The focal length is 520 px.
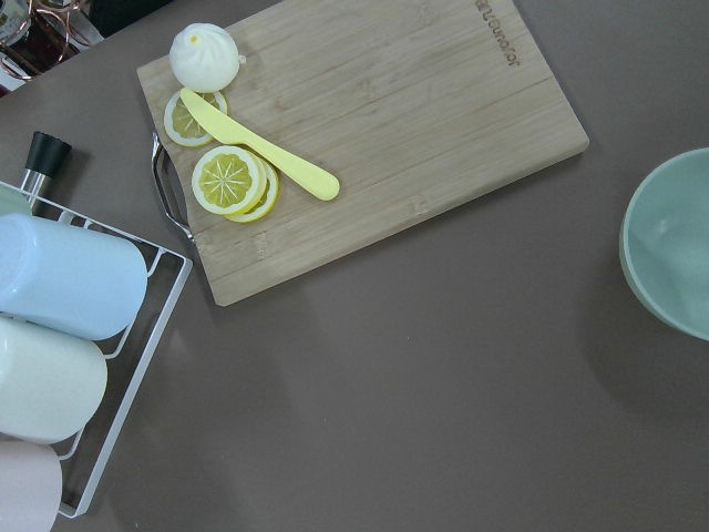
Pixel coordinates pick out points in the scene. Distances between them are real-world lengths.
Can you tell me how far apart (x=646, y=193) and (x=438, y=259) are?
157 millimetres

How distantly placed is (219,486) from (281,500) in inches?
2.03

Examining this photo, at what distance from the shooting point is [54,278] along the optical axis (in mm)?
305

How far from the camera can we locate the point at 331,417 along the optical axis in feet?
1.335

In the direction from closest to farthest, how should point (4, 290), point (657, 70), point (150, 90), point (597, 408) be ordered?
1. point (4, 290)
2. point (597, 408)
3. point (657, 70)
4. point (150, 90)

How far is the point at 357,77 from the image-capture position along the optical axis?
1.449 feet

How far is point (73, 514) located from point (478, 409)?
33.2cm

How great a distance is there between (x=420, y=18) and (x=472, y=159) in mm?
137

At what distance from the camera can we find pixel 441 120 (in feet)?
1.391

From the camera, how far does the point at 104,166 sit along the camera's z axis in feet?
1.551

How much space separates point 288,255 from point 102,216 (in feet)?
0.599

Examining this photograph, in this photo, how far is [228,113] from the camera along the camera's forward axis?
0.450m

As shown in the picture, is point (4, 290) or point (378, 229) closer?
point (4, 290)

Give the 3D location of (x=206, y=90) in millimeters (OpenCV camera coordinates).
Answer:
(-129, -155, 446)

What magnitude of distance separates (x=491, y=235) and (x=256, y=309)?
203 mm

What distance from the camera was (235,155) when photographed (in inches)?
16.72

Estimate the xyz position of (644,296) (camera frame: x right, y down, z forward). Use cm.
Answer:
(19.3, 1.8, 34.3)

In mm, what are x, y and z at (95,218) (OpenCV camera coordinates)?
(-234, -45, 465)

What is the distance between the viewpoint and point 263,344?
16.72 inches

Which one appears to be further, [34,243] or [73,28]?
[73,28]

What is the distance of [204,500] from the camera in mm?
408

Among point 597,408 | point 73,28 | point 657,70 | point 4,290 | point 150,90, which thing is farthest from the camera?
point 73,28

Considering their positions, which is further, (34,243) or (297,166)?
(297,166)
